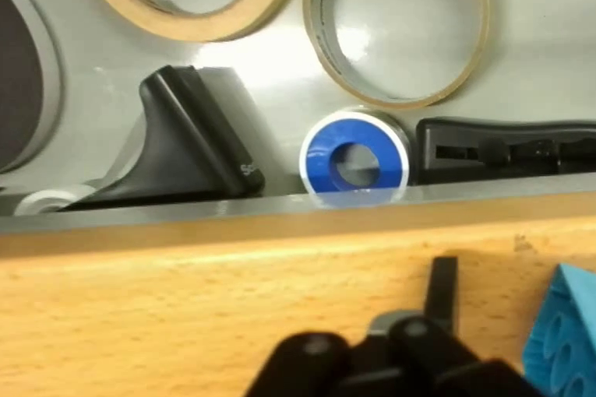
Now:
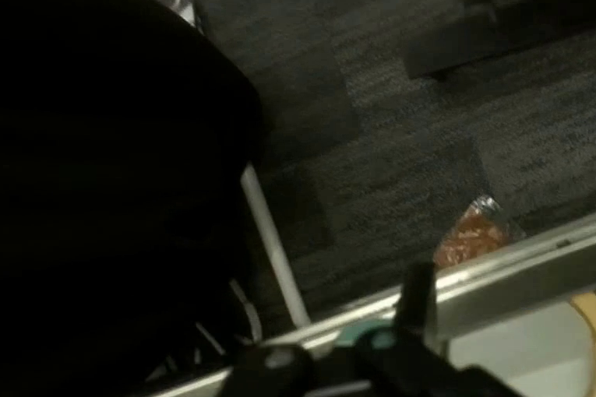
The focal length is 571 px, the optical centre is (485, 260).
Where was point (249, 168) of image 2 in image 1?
out of view
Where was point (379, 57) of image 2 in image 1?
out of view
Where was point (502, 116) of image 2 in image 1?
out of view
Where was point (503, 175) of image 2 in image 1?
out of view
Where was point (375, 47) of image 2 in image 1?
out of view
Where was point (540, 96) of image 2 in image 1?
out of view
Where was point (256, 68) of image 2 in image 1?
out of view
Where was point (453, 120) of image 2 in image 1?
out of view
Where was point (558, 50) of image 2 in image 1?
out of view
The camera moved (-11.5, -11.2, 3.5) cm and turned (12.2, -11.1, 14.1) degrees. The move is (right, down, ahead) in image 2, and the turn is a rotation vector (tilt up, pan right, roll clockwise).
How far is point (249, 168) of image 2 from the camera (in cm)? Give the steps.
Match in image 1: out of view, so can't triangulate
Depth: about 124.3 cm
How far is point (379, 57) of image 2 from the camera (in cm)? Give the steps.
Match in image 1: out of view, so can't triangulate
Depth: about 119.4 cm
